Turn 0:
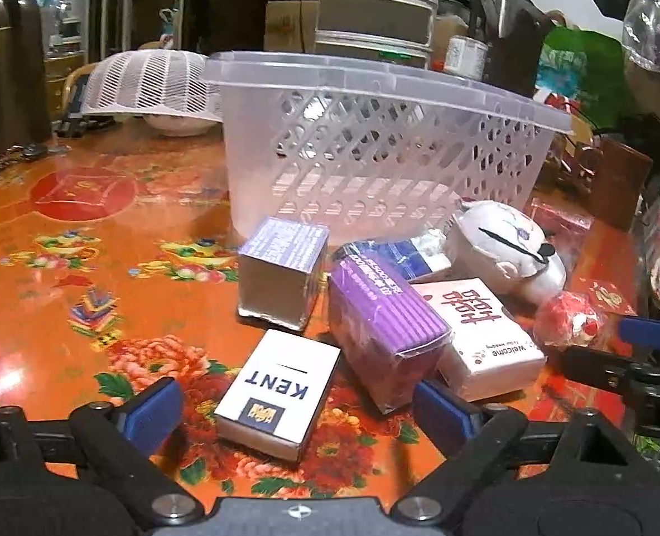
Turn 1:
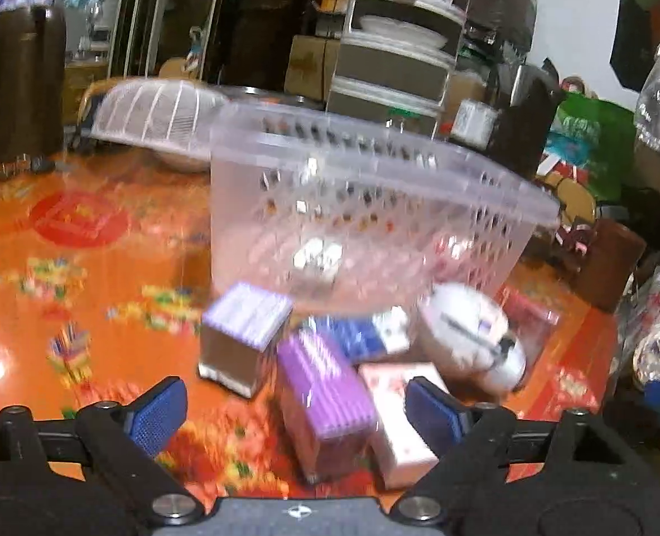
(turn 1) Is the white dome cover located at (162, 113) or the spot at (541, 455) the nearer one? The spot at (541, 455)
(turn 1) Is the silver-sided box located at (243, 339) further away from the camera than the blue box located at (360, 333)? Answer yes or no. No
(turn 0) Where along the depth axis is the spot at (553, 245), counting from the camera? About 27.5 cm
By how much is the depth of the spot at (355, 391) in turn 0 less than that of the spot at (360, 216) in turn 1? 8.1 cm
